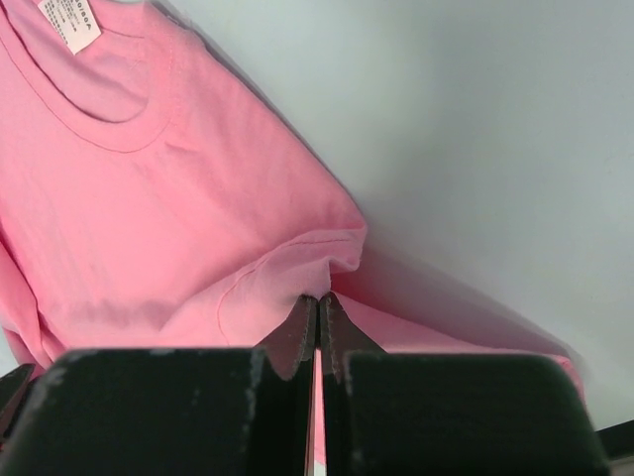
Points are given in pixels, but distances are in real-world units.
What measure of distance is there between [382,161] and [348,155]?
0.015 metres

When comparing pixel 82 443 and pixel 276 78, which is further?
pixel 276 78

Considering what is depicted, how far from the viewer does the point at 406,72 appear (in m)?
0.127

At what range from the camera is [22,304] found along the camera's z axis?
402 mm

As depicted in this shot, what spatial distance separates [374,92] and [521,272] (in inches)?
3.25

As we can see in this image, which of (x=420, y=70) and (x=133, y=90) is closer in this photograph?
(x=420, y=70)

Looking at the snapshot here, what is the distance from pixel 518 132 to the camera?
118mm

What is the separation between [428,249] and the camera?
154mm

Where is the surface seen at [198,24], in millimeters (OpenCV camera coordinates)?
(-52, -91, 161)

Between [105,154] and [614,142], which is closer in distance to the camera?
[614,142]

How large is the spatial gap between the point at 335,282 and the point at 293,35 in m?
0.108

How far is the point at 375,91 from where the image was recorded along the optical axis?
13.5 centimetres

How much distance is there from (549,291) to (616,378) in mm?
41

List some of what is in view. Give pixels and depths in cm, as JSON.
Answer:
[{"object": "table", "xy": [475, 148], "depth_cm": 12.7}]

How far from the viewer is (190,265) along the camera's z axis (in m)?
0.233

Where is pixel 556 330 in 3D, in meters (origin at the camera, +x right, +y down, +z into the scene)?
(0.087, 0.033, 0.142)

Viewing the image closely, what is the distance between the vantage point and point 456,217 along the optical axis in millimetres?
142

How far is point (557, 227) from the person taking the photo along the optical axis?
0.412 ft
